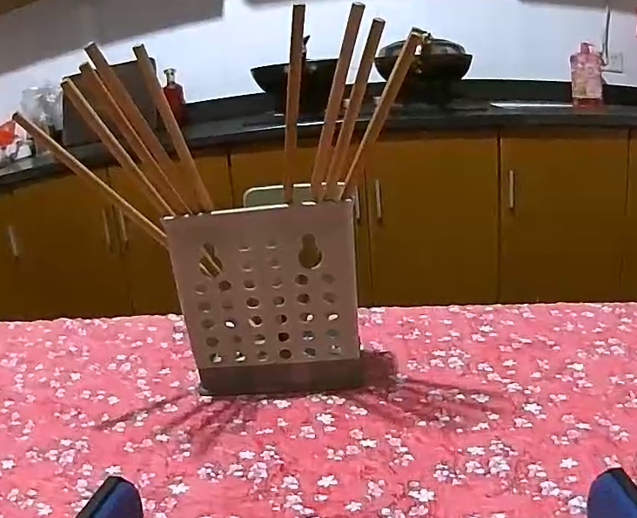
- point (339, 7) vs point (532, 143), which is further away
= point (339, 7)
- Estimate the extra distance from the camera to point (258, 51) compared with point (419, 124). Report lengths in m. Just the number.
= 0.50
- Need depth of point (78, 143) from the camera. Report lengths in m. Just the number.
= 2.01
